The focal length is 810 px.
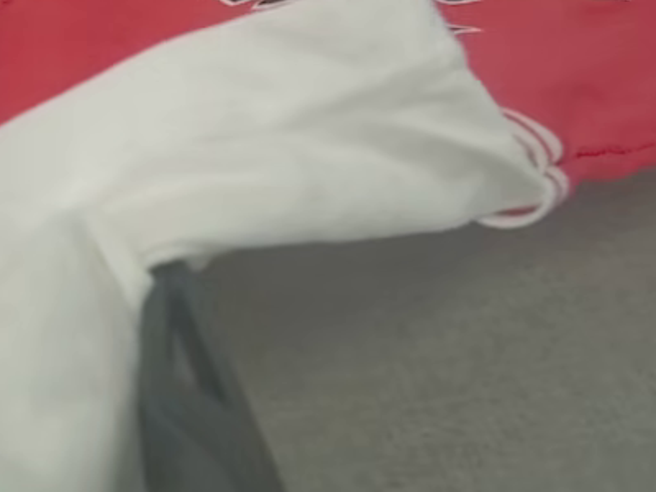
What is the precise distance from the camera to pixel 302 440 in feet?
0.620

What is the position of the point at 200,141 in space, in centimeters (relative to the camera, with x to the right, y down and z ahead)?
(-1.8, -1.5, 11.3)

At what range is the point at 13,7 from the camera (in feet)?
0.736

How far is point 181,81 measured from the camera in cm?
11.3

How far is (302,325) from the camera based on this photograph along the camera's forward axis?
8.09 inches

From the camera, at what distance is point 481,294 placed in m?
0.228

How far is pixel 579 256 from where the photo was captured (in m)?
0.246

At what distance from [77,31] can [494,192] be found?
14.3 centimetres

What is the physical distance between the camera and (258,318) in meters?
0.203

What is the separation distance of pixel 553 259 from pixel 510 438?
5.9 centimetres

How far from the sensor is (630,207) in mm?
264

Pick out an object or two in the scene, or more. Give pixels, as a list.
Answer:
- white sleeve (35, 318)

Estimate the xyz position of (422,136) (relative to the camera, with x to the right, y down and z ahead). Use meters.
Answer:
(0.014, -0.017, 0.130)

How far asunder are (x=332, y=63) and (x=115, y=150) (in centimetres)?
3.6
